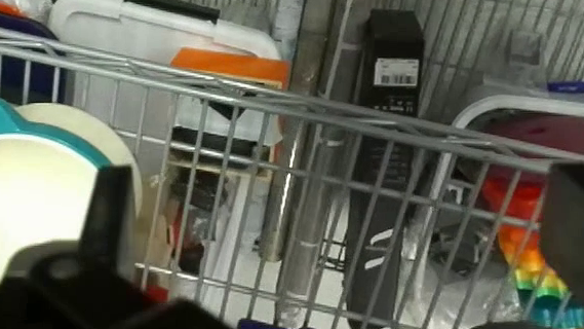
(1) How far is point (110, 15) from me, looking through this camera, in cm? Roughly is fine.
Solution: around 88 cm
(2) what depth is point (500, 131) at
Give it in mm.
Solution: around 951 mm
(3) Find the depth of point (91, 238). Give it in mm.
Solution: around 125 mm
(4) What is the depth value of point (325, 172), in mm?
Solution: around 1075 mm
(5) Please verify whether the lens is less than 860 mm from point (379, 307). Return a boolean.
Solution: false
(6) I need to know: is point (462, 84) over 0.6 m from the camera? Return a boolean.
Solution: true
